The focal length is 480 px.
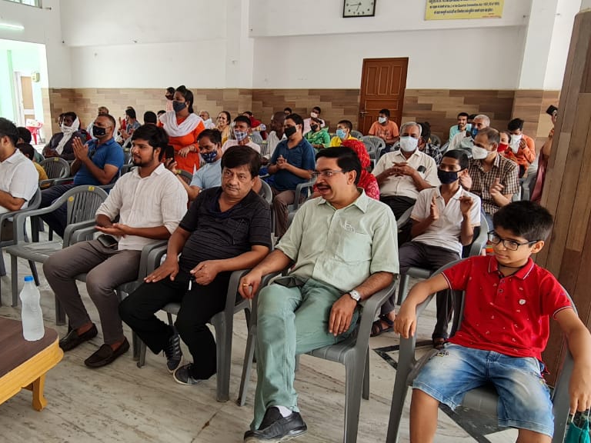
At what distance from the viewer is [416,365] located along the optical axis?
6.10 feet

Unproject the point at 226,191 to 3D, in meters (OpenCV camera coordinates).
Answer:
(-0.35, -0.15, 2.36)

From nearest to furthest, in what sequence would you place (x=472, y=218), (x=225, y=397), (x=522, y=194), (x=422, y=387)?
(x=422, y=387) < (x=225, y=397) < (x=472, y=218) < (x=522, y=194)

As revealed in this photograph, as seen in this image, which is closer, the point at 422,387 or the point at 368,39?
the point at 422,387

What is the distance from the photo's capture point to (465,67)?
9.21 metres

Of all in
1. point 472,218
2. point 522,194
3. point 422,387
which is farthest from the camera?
point 522,194

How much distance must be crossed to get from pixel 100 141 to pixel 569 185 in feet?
11.3

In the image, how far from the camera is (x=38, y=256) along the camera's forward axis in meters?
2.66

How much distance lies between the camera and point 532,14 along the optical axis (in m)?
8.23

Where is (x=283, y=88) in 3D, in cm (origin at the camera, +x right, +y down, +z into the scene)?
(-29, -290, 1051)

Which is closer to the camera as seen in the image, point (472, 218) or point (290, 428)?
point (290, 428)

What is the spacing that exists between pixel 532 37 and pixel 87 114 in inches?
397

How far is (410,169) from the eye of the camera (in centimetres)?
384

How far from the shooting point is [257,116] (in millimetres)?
10789

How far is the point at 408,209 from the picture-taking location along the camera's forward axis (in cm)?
355

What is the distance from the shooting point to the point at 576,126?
1.99 m

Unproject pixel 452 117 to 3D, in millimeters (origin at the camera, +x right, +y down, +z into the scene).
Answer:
(2898, -1957, 9453)

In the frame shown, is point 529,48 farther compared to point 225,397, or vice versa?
point 529,48

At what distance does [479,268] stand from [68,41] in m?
12.7

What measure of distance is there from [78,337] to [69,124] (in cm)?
460

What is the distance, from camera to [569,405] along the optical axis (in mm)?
1630

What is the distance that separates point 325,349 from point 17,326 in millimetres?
1324

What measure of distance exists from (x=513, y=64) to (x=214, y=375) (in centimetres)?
847
